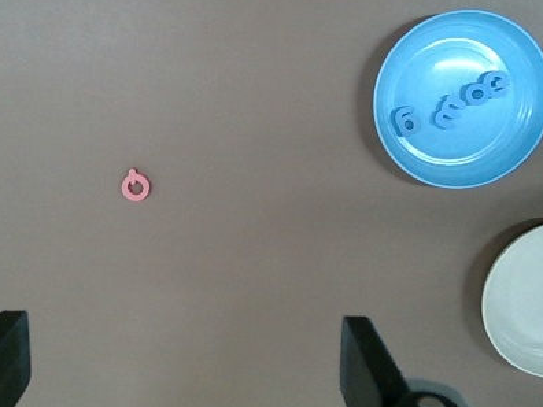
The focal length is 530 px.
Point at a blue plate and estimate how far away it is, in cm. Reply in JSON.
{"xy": [524, 141], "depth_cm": 59.2}
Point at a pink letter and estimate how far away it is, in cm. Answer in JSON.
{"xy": [135, 187], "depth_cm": 62.2}
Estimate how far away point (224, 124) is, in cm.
61.4
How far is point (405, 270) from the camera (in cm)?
63.5
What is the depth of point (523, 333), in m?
0.638
